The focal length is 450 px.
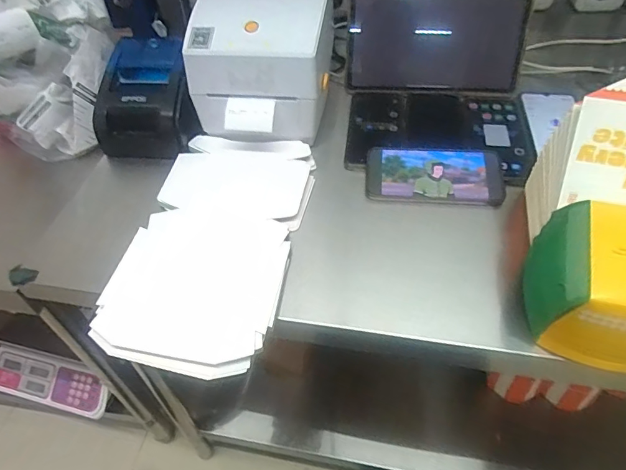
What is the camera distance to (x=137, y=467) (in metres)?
1.118

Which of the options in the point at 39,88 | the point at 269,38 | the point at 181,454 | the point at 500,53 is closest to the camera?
the point at 269,38

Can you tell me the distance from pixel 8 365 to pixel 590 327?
1163 millimetres

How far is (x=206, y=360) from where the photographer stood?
0.410m

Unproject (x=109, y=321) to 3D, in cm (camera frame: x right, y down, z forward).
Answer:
(-20.4, 8.6, 43.8)

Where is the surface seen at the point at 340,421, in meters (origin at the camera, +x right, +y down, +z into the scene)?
(0.060, 0.429, 1.043)

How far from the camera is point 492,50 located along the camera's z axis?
64.8 centimetres

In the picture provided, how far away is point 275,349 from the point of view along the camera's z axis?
103.3cm

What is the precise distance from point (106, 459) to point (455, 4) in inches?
49.30

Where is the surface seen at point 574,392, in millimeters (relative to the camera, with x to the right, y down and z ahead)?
(546, 329, 975)

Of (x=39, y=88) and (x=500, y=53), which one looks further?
(x=500, y=53)

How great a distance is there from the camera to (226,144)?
61.8 cm

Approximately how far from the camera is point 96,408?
981mm

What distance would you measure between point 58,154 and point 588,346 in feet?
2.366

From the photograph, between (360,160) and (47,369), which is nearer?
(360,160)

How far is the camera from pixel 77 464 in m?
1.118

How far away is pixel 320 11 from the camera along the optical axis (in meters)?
0.532

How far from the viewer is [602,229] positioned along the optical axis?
36.7 centimetres

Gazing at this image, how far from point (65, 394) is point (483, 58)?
108.6 centimetres

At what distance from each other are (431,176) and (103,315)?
1.325 ft

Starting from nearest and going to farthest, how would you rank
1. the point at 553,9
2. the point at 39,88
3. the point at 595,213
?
the point at 595,213
the point at 39,88
the point at 553,9

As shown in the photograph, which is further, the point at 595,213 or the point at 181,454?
the point at 181,454

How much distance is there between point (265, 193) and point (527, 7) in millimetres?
442
